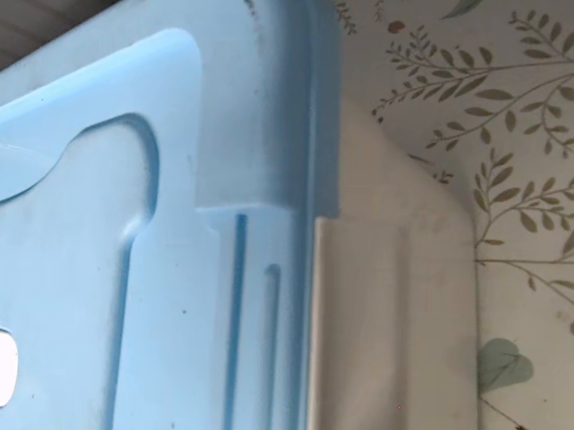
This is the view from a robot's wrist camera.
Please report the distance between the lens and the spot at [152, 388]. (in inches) The depth is 5.1 inches.
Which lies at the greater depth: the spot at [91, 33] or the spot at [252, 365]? The spot at [91, 33] sits farther back.
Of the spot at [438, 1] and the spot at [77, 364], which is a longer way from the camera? The spot at [438, 1].
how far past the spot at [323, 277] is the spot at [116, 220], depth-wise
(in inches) The spot at [116, 220] is 1.2 inches farther back.
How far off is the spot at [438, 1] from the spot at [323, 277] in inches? Approximately 9.2 inches.
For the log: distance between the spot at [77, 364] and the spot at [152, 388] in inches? roughly 1.4 inches
